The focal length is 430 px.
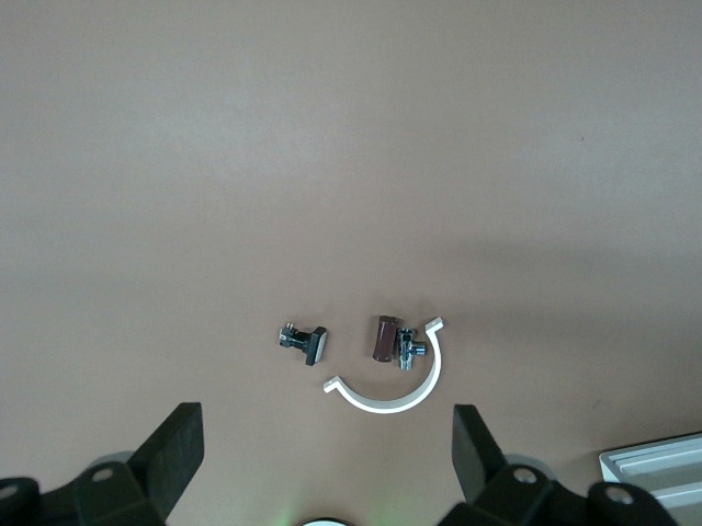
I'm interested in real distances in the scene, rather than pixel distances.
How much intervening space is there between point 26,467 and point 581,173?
964 mm

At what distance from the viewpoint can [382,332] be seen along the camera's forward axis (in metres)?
0.594

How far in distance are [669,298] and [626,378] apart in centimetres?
12.9

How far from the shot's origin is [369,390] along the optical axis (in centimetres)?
63.8

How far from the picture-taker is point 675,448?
61.0cm

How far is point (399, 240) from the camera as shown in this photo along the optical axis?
1.942ft

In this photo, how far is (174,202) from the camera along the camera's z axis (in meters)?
0.597

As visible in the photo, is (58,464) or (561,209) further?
(58,464)

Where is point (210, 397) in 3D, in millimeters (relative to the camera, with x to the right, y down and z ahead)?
(-223, 200, 653)

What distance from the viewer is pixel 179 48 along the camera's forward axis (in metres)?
0.556

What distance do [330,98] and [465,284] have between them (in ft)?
1.028

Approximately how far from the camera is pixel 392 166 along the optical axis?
0.573m

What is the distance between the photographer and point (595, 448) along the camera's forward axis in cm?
63.9

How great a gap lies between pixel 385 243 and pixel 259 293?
195 mm

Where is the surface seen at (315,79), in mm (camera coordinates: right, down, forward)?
(-51, -247, 555)

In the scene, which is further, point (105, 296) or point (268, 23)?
point (105, 296)

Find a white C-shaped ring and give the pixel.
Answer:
(412,400)

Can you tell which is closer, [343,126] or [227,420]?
[343,126]
